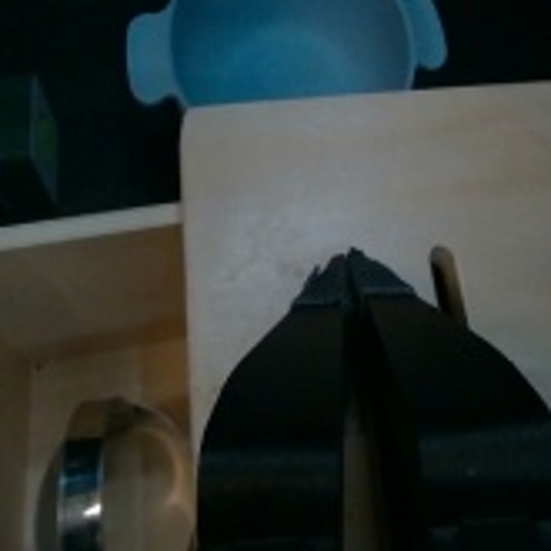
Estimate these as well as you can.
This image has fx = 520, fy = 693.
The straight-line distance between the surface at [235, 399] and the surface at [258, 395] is 0.4cm.
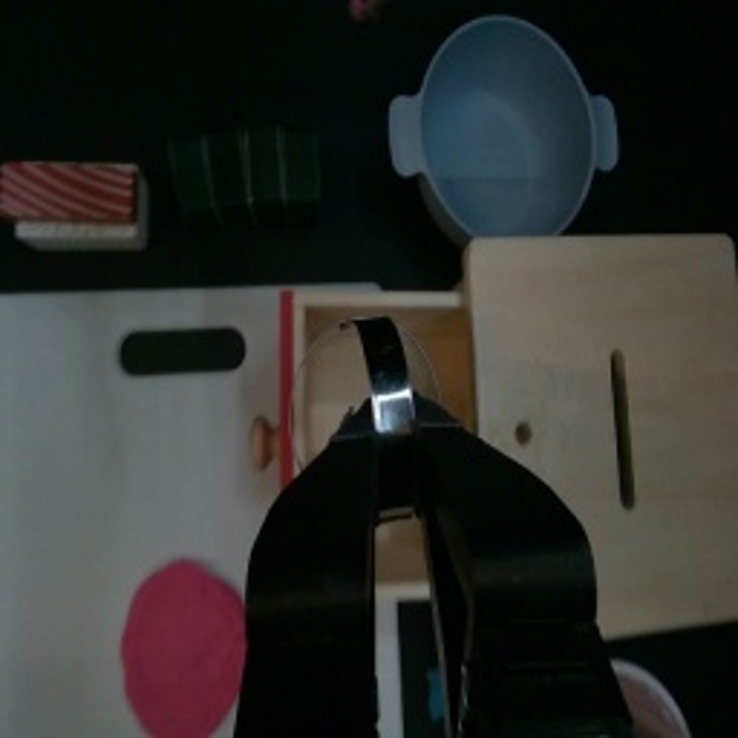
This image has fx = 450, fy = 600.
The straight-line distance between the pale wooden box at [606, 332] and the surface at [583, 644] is 19.8cm.
